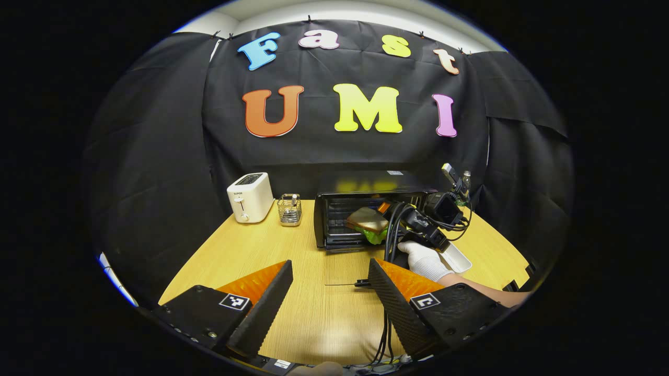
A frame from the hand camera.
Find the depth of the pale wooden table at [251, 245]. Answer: About 44 centimetres.
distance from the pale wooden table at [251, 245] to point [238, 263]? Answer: Around 9 centimetres, point to point.
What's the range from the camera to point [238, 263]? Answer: Estimated at 36 centimetres.
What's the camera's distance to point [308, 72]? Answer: It's 58 centimetres away.
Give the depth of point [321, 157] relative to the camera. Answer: I'd estimate 73 centimetres.
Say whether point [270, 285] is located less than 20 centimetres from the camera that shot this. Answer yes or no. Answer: yes
